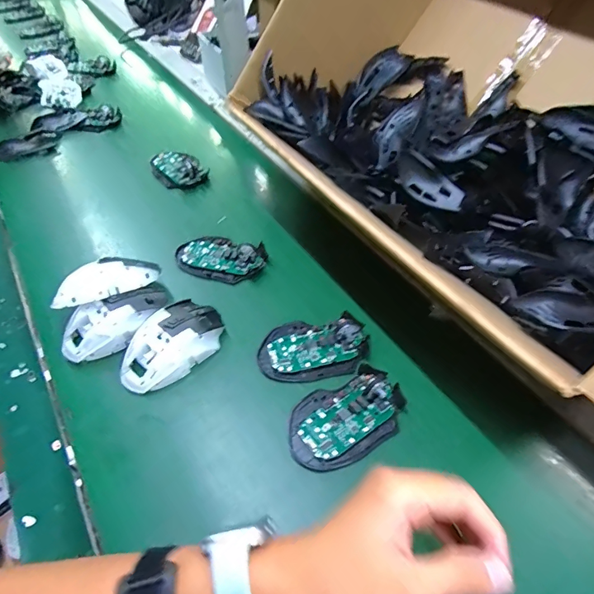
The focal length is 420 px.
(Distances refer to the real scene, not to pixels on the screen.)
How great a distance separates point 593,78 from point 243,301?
1.509ft

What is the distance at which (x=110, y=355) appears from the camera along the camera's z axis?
438 mm

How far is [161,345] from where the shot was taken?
41.6cm

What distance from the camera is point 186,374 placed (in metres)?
0.424

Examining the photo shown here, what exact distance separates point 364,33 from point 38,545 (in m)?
0.673

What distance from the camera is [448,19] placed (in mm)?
594

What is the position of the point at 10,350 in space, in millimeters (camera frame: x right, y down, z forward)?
(-304, 57, 450)

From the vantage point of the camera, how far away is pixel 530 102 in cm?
50.0

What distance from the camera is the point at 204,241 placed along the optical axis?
55.3 cm

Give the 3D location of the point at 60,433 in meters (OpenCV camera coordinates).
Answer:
(-0.217, 0.126, 0.386)

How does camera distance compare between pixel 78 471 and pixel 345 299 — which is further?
pixel 345 299

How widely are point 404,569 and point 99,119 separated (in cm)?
82.7

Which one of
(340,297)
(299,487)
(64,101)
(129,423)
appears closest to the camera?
(299,487)

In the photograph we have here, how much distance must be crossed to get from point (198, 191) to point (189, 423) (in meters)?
0.392

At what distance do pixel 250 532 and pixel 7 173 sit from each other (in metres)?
0.695

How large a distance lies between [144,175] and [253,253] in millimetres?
274

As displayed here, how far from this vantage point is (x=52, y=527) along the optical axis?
33.8 cm

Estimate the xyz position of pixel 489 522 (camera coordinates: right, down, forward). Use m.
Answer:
(0.113, 0.133, 0.243)

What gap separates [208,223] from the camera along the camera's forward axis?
0.588 meters

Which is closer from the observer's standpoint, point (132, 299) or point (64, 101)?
point (132, 299)

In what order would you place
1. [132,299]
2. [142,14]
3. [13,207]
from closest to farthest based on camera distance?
[132,299] → [13,207] → [142,14]

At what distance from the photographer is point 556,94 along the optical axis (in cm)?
48.7
